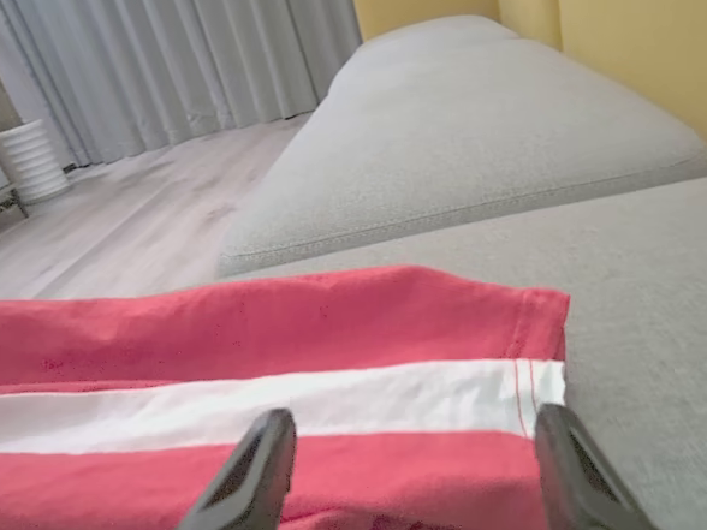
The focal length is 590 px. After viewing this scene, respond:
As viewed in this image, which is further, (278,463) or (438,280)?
(438,280)

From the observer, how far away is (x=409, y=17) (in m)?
2.706

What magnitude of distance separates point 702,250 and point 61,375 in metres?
0.307

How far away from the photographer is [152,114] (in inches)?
152.91

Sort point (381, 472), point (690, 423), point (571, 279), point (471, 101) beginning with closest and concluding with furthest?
point (381, 472)
point (690, 423)
point (571, 279)
point (471, 101)

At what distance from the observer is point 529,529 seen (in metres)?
0.152

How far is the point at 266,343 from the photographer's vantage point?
231 millimetres

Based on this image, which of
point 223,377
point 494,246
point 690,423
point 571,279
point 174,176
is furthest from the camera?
point 174,176

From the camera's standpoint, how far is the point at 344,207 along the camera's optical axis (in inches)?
25.41

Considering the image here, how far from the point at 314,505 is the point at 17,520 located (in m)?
0.086

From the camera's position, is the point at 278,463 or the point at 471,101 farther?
the point at 471,101

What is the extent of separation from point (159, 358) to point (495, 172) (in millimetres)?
458

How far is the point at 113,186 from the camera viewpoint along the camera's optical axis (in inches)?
123.93

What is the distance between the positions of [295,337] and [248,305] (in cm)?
2.2

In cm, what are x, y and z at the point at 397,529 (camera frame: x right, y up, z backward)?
(1.2, -7.5, -15.9)

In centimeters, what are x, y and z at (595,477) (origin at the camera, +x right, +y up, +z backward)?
(3.7, -3.2, -8.4)

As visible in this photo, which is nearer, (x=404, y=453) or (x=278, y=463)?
(x=278, y=463)

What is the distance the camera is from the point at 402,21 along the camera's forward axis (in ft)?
8.917

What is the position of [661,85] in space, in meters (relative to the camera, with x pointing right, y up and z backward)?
(0.404, 0.234, -0.794)

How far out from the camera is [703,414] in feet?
0.637

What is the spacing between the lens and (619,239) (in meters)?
0.339

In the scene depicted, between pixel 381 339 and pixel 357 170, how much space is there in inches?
19.35

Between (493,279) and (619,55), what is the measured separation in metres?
0.827
